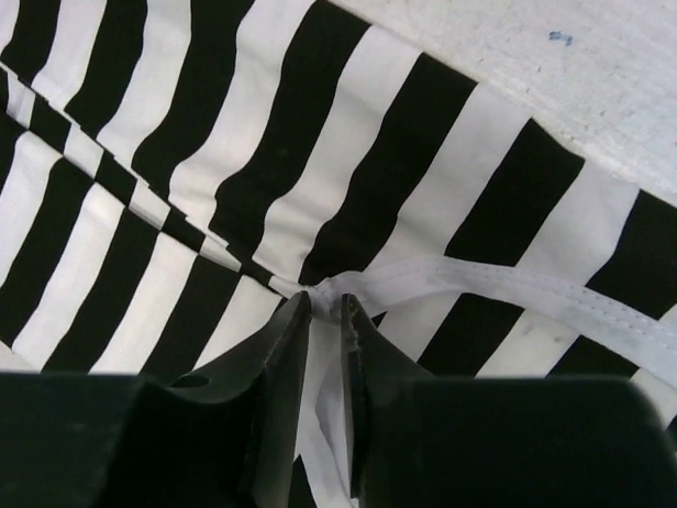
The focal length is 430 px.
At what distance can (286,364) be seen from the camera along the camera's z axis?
9.5 centimetres

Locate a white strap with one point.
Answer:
(507,289)

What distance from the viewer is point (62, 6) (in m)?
0.172

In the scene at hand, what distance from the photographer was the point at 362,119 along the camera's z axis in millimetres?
143

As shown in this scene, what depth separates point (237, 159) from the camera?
0.161m

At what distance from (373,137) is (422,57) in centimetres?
2.9

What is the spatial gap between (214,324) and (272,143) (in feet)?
0.255

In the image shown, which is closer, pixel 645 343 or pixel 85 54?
pixel 645 343

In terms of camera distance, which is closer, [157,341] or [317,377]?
[317,377]

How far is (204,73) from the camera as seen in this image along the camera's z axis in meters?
0.158

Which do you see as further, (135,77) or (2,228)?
(2,228)

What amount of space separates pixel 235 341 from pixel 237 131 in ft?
0.273

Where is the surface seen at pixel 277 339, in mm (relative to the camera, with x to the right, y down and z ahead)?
(-14, 20, 100)

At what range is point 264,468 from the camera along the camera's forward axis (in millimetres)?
72

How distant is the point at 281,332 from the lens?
0.105 meters

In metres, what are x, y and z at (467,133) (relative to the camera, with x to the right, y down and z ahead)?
(0.039, -0.037, 0.130)

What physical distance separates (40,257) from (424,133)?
0.180 metres

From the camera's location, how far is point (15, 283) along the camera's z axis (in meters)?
0.203
